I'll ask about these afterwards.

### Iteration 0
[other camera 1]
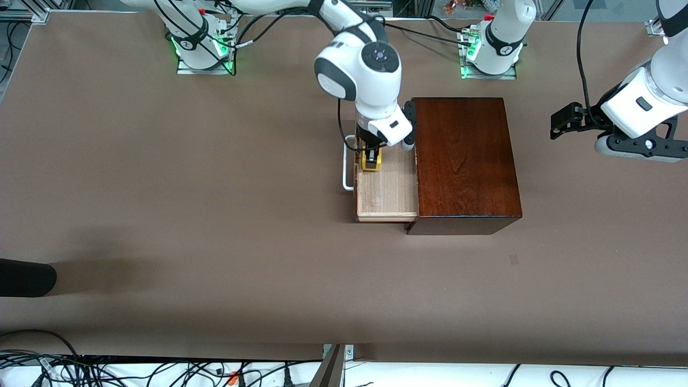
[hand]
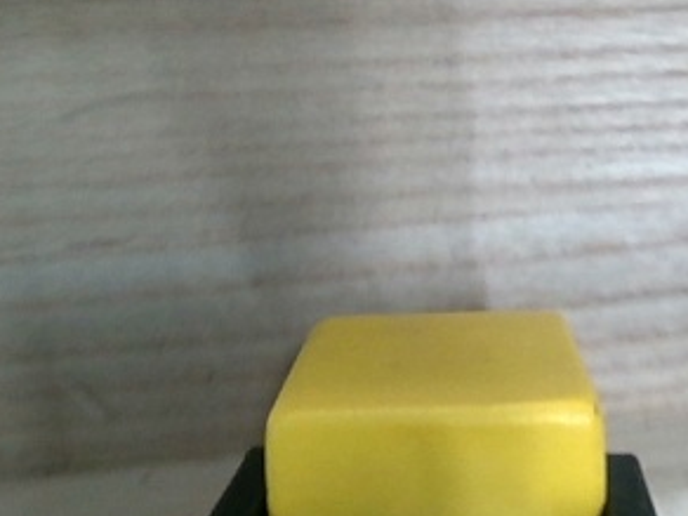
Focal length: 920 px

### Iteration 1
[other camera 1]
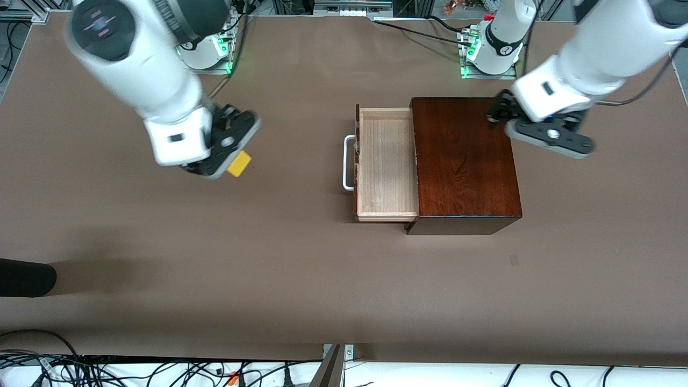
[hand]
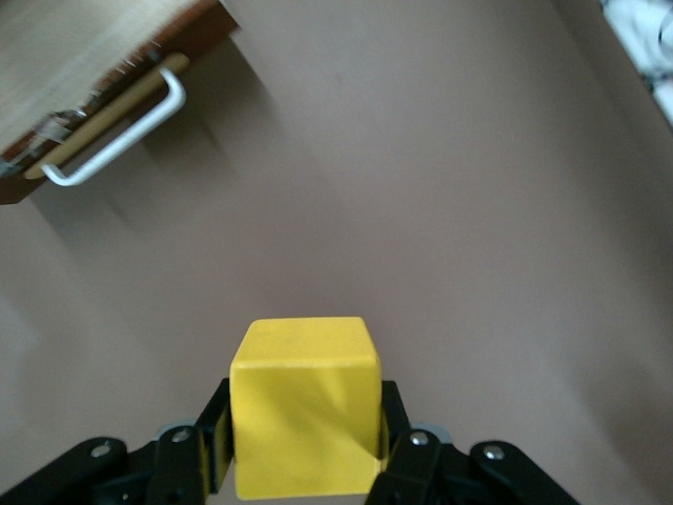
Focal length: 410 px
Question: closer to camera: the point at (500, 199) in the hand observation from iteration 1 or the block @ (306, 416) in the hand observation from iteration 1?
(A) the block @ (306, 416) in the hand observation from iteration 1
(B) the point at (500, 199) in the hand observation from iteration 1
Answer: (A)

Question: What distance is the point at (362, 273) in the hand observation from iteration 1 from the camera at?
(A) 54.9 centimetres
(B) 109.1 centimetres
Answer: (A)

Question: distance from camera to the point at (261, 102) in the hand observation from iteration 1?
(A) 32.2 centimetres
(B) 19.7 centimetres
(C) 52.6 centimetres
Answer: (C)

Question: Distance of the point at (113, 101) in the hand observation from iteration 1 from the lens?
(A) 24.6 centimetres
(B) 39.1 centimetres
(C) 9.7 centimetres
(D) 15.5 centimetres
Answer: (B)

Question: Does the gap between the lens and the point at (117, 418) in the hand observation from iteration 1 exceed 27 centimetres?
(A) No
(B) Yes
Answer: (B)

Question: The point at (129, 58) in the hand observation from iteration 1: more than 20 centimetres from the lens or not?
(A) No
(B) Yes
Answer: (B)

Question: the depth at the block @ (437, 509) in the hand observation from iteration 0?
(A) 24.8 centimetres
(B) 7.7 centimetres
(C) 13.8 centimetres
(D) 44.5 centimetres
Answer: (C)

